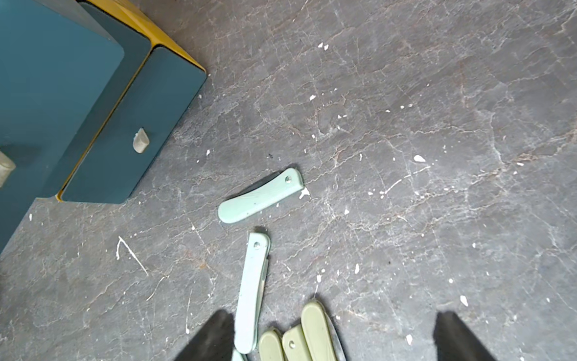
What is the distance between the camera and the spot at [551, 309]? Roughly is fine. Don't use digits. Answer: Twenty-one centimetres
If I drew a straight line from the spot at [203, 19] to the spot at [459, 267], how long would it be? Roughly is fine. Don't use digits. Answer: Thirty-nine centimetres
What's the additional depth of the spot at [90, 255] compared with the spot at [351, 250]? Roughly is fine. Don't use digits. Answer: Eighteen centimetres
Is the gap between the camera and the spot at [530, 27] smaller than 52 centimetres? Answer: Yes
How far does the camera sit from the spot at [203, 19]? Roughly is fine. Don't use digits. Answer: Forty-two centimetres
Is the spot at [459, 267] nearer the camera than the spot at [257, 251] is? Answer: Yes
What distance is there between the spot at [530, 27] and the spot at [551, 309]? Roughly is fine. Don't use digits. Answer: Twenty centimetres
